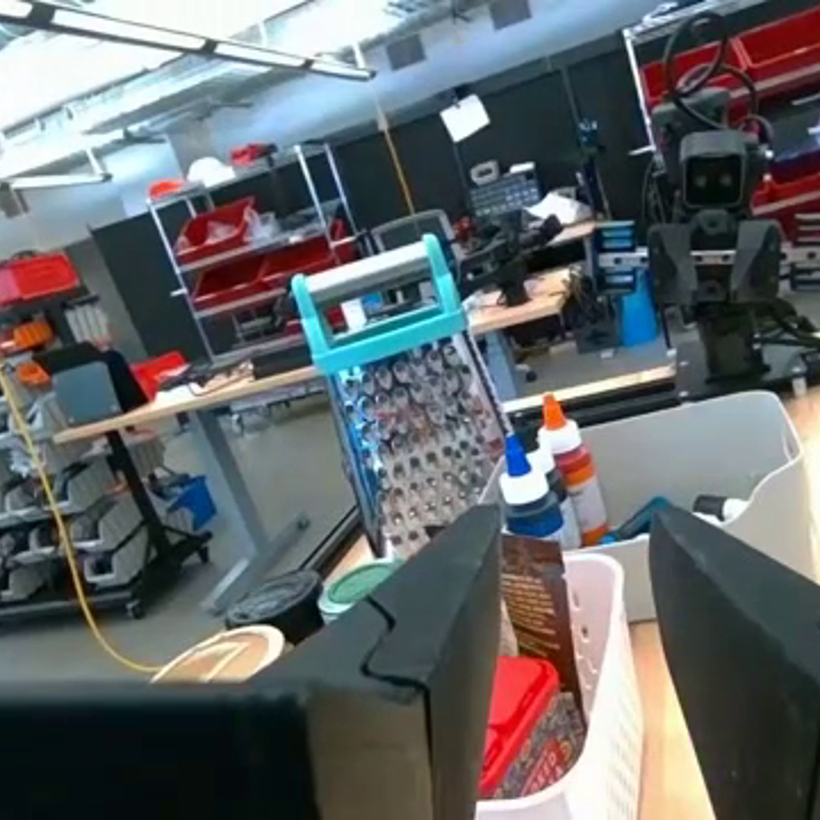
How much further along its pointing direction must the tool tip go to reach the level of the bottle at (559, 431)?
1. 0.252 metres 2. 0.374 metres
2. 0.374 metres

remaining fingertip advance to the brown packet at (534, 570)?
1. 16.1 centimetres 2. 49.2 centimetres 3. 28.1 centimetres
1. 16.1 centimetres

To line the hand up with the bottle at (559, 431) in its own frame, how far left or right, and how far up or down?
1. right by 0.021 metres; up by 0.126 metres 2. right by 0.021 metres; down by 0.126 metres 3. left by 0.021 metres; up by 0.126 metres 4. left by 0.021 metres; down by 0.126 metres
2. right by 0.021 metres; down by 0.126 metres

